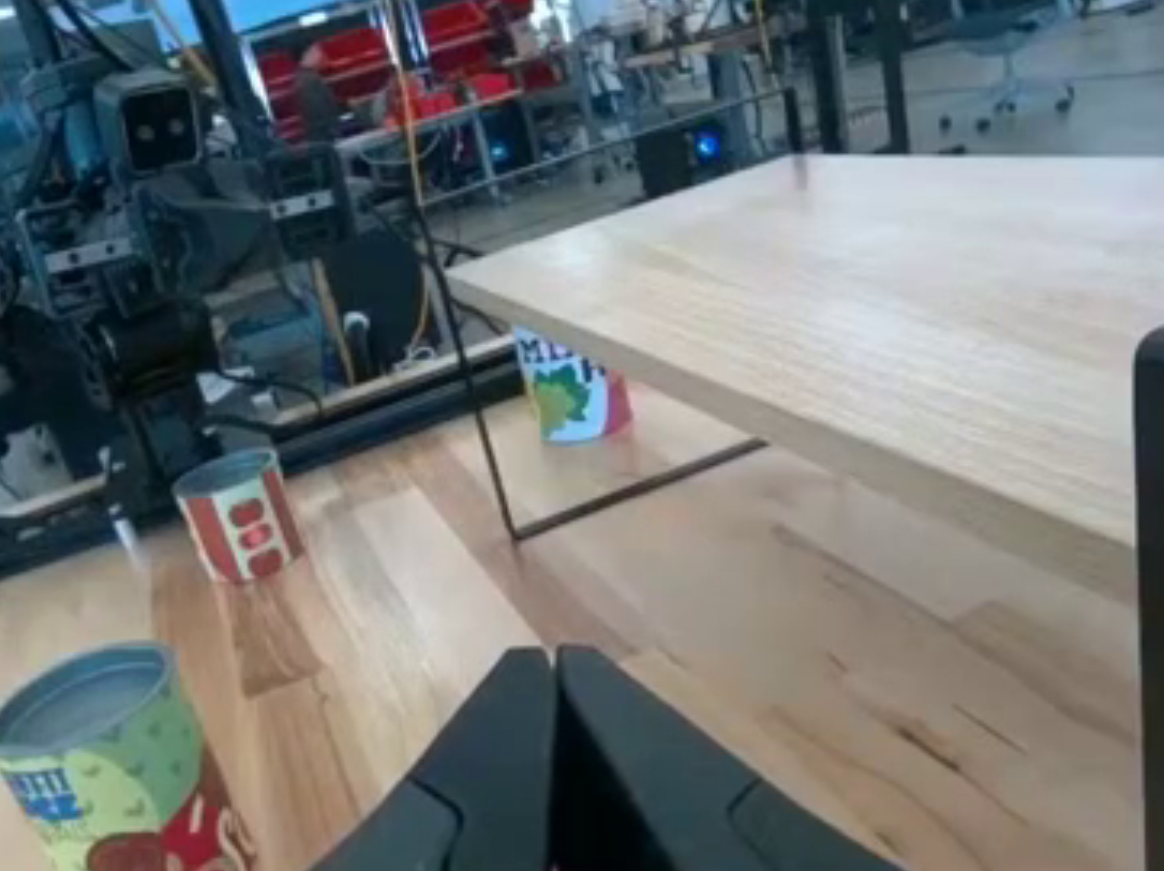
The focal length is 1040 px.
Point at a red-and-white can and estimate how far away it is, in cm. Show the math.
Position in the image: (233, 490)
Endpoints: (193, 533), (287, 502)
Span in the image = sqrt((287 - 193)^2 + (533 - 502)^2) = 99 px
True span: about 5.7 cm
Distance from the camera = focal length * true span / span in the image = 1040 * 5.7 / 99 = 59.9 cm
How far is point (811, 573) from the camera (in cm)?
44.8
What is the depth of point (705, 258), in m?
0.38
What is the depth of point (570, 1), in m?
3.96
